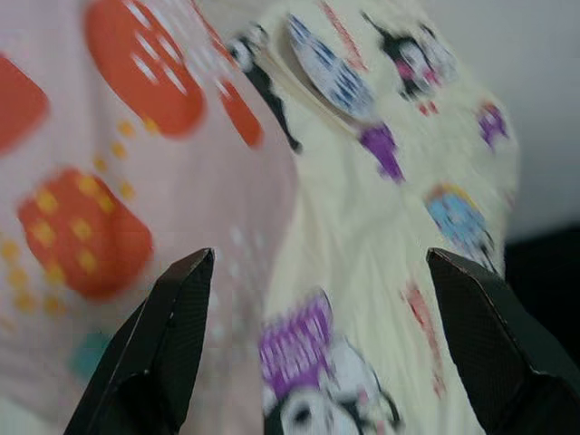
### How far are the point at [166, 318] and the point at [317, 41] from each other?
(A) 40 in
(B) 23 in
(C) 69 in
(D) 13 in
B

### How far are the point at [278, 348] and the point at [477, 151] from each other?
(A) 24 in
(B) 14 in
A

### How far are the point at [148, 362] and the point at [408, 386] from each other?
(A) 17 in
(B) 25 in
A

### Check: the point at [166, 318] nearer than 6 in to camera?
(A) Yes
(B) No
A

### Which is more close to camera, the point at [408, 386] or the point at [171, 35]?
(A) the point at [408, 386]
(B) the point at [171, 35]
B

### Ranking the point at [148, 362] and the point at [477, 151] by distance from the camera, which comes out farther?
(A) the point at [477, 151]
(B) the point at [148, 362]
A

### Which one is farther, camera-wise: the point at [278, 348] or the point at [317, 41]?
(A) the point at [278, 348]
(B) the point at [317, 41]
B

